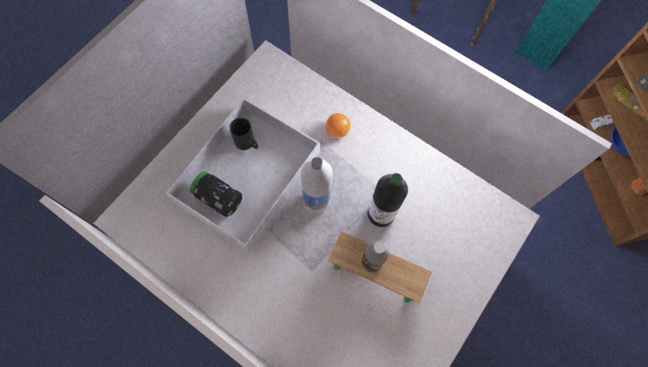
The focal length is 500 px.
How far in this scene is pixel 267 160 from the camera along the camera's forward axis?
5.350 feet

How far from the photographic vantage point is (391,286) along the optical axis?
4.666 ft

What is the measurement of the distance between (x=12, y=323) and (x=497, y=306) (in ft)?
7.149

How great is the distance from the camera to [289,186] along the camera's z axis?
5.029ft

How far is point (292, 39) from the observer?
199.2 centimetres

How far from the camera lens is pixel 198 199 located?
60.40 inches

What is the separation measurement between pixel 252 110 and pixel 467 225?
0.797 m

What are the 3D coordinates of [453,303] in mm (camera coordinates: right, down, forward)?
(388, 358, 1482)

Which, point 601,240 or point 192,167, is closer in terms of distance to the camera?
point 192,167

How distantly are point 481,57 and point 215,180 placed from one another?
1853mm

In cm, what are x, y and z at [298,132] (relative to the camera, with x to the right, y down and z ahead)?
(-8.2, -16.4, 159.5)

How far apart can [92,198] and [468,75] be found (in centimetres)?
125.7

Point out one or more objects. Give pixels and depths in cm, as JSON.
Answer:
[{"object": "bottle", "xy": [316, 185], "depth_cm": 134.8}, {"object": "jar", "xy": [215, 193], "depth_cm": 149.4}]

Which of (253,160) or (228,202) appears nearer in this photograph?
(228,202)

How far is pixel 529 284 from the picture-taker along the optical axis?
2307 millimetres

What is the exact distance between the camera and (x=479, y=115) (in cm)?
162.2

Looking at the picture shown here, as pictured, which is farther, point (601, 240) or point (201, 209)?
point (601, 240)

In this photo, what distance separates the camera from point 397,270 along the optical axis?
1.439m
